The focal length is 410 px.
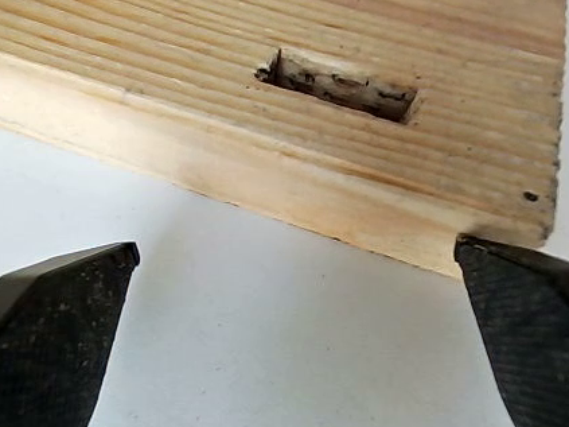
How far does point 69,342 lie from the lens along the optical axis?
0.228 ft

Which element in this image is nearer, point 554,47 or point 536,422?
point 536,422

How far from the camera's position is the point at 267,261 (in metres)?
0.112

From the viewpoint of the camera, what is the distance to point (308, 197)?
0.103 metres

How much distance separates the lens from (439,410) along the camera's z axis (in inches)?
3.70

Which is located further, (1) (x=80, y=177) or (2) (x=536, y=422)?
(1) (x=80, y=177)

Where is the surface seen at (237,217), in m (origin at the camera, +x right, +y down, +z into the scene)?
(-0.014, 0.001, 0.120)

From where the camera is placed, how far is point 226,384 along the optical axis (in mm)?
96

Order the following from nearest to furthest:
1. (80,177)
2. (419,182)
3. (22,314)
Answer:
(22,314), (419,182), (80,177)

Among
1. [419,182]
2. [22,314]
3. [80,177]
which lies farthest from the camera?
[80,177]

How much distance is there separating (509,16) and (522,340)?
93mm

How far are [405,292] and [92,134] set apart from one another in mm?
99

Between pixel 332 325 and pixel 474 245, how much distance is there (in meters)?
0.039

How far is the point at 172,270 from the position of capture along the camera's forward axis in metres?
0.110

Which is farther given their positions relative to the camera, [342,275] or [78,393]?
[342,275]

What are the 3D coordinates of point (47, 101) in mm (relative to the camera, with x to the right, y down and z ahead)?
(-65, -31, 113)

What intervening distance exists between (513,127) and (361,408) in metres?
0.075

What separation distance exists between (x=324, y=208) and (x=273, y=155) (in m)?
0.020

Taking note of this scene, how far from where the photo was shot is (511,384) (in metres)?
0.073

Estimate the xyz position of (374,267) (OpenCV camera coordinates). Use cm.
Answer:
(2.5, 1.5, 11.2)

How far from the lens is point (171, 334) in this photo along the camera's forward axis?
0.101 meters

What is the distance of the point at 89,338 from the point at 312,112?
2.63 inches

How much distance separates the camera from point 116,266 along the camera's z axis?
0.087 meters
